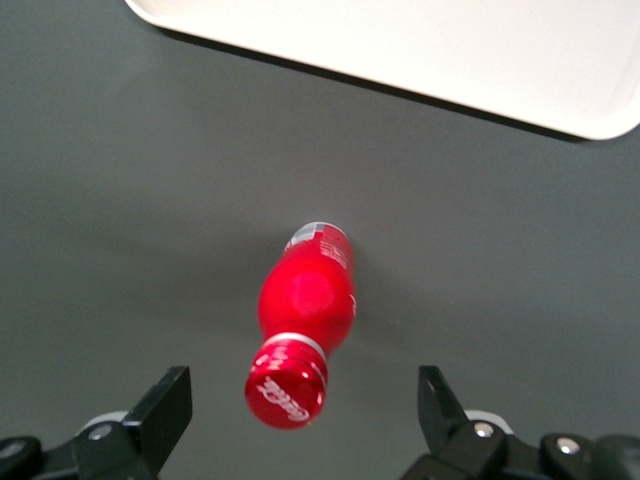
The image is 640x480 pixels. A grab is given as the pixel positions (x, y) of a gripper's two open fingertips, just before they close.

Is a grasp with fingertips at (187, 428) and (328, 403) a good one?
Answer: No

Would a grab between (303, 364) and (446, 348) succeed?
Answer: No

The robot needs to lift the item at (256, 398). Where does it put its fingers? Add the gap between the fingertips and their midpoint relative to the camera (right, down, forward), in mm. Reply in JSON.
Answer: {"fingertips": [[236, 324], [355, 348]], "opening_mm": 51, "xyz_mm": [-12, 40, 161]}

